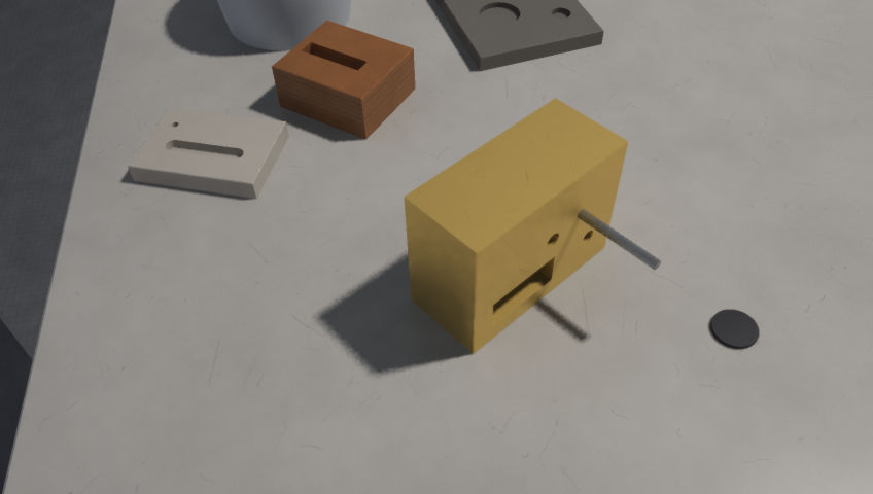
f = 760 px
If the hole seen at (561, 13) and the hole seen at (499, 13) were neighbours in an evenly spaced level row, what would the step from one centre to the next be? 4.3cm
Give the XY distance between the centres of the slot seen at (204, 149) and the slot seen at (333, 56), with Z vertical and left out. 9.6cm
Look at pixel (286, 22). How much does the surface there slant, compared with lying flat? 83°
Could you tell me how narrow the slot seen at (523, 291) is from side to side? 1.8cm
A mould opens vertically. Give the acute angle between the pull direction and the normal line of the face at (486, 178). 0°
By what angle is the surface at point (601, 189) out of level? 90°
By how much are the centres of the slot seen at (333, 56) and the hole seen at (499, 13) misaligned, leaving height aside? 13.2cm
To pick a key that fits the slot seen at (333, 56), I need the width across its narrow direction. 1.0cm
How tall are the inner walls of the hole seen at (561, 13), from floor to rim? 0.4cm
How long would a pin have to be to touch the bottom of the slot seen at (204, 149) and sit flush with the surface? 0.5cm
